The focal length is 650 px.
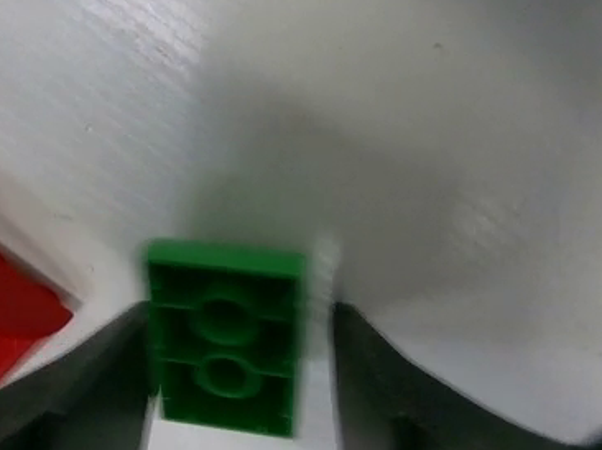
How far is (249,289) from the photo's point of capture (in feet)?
0.402

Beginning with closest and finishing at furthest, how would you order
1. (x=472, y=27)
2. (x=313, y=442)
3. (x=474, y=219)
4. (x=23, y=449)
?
1. (x=23, y=449)
2. (x=472, y=27)
3. (x=474, y=219)
4. (x=313, y=442)

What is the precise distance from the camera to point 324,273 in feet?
0.469

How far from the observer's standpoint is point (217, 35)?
0.378 ft

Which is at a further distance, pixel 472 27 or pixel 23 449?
pixel 472 27

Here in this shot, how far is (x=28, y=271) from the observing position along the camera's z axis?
15.3 cm

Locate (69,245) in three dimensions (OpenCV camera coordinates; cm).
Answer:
(-5.4, 0.5, 14.8)

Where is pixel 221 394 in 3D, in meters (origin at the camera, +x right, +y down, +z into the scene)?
(-0.017, 0.036, 0.134)

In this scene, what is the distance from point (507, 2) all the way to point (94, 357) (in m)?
0.089

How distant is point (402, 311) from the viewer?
0.479 feet

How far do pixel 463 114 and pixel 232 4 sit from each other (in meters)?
0.045

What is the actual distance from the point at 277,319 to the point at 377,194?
0.104ft

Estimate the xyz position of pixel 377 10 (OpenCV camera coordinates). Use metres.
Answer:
(0.013, -0.036, 0.110)

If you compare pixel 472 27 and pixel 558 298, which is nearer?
pixel 472 27

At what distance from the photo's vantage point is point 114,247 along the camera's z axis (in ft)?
0.481

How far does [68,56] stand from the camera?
12.1cm

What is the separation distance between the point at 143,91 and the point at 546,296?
93 millimetres

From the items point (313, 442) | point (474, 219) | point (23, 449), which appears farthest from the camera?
point (313, 442)

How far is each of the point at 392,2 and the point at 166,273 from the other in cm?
6.4

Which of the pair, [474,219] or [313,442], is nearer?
[474,219]

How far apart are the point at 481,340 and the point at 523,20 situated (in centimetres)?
7.2

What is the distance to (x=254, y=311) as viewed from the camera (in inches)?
4.84

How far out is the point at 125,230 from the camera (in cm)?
14.3
